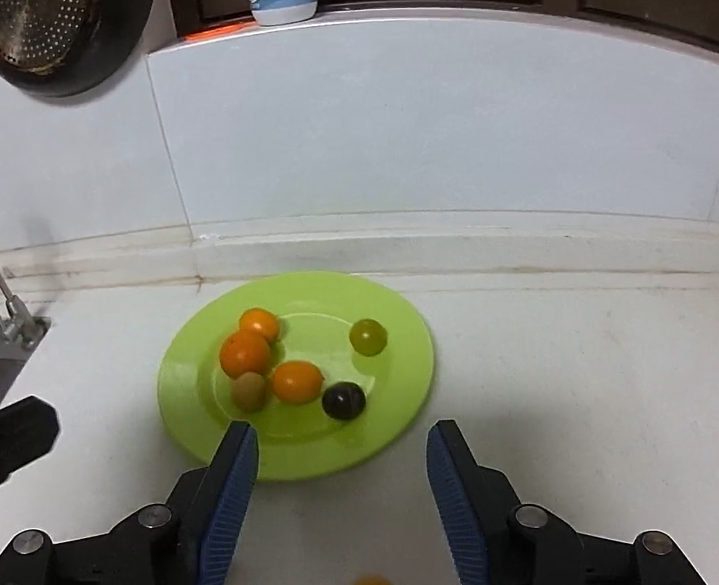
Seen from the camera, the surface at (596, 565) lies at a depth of 6.3 centimeters.
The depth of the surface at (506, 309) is 40.2 centimeters.
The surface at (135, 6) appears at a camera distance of 28.7 centimeters.
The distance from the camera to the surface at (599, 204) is 40.6 centimeters.
